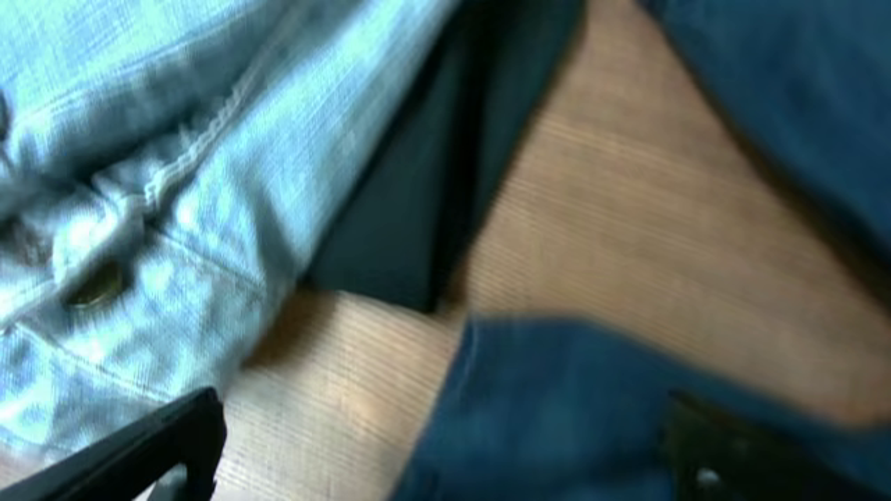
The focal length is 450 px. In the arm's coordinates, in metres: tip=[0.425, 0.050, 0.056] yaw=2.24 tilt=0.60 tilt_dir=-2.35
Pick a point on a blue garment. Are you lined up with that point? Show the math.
Blue garment: pixel (546, 423)
Going straight down, the gripper lands at: (457, 371)
Offset right in the image ≈ 0.031 m
Offset up in the image ≈ -0.017 m
Image right, in the arm's axes = (cos(yaw), sin(yaw)) = (cos(2.24), sin(2.24)) = (-0.620, 0.784)
Image up, in the arm's axes = (-sin(yaw), cos(yaw)) = (-0.784, -0.620)
Move = offset right × image right + offset up × image up = 0.031 × (-0.620, 0.784) + (-0.017) × (-0.784, -0.620) = (-0.006, 0.035) m
Goal = tip + move = (0.425, 0.050) + (-0.006, 0.035) = (0.419, 0.085) m
Length of the move = √((-0.006)² + 0.035²) = 0.036 m
Lined up (within 0.02 m)? 0.036 ≥ 0.02, so no
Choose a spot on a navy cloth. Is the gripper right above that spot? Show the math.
Navy cloth: pixel (787, 57)
Going straight down, the gripper lands at: (457, 371)
Offset right in the image ≈ 0.119 m
Offset up in the image ≈ 0.114 m
Image right, in the arm's axes = (cos(yaw), sin(yaw)) = (cos(2.24), sin(2.24)) = (-0.620, 0.784)
Image up, in the arm's axes = (-sin(yaw), cos(yaw)) = (-0.784, -0.620)
Move = offset right × image right + offset up × image up = 0.119 × (-0.620, 0.784) + 0.114 × (-0.784, -0.620) = (-0.163, 0.023) m
Goal = tip + move = (0.425, 0.050) + (-0.163, 0.023) = (0.262, 0.073) m
Length of the move = √((-0.163)² + 0.023²) = 0.165 m
Lined up (within 0.02 m)? 0.165 ≥ 0.02, so no
